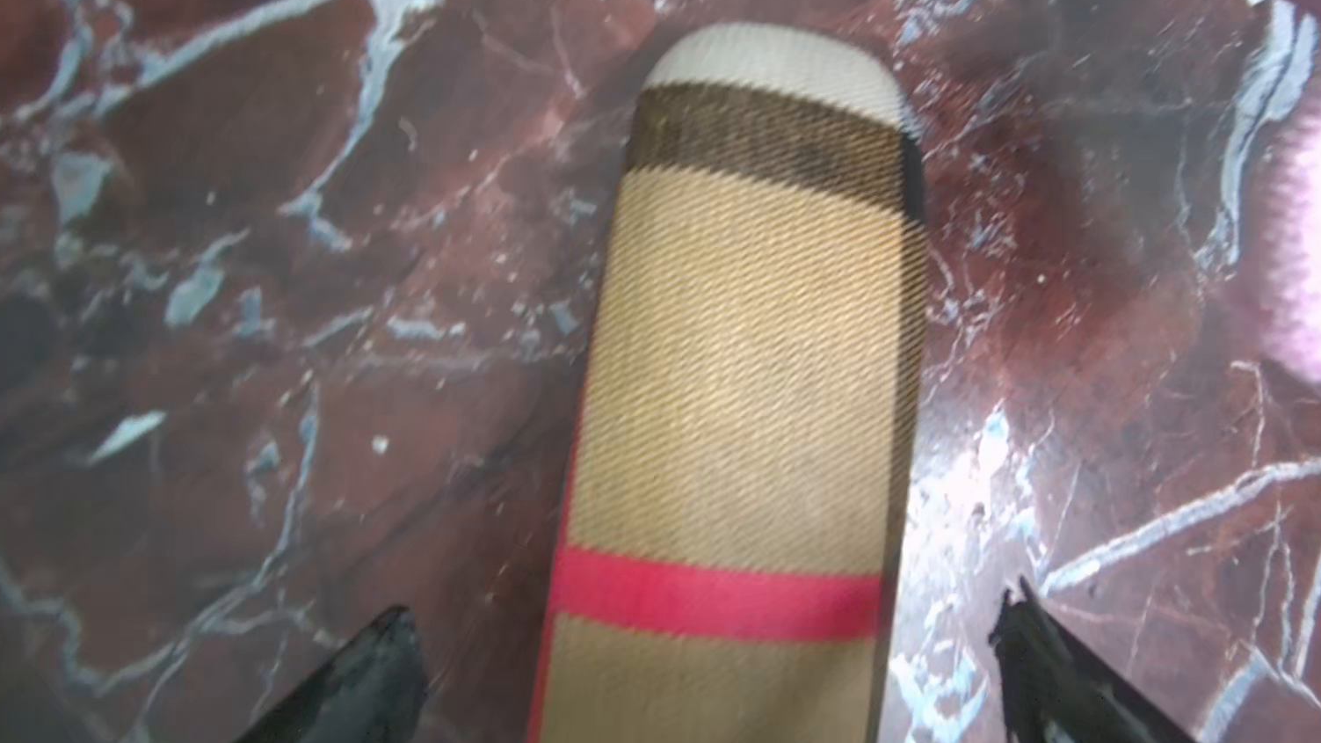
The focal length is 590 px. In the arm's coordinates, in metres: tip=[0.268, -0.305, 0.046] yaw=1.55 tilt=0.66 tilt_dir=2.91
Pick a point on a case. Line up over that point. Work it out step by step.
Case: pixel (741, 363)
Going straight down, the gripper lands at: (709, 626)
Offset right in the image ≈ 0.005 m
Offset up in the image ≈ 0.039 m
Image right, in the arm's axes = (cos(yaw), sin(yaw)) = (cos(1.55), sin(1.55)) = (0.021, 1.000)
Image up, in the arm's axes = (-sin(yaw), cos(yaw)) = (-1.000, 0.021)
Move = offset right · image right + offset up · image up = 0.005 · (0.021, 1.000) + 0.039 · (-1.000, 0.021) = (-0.039, 0.006) m
Goal = tip + move = (0.268, -0.305) + (-0.039, 0.006) = (0.229, -0.299) m
Length of the move = √((-0.039)² + 0.006²) = 0.039 m
Lined up already (within 0.02 m)? 0.039 ≥ 0.02, so no
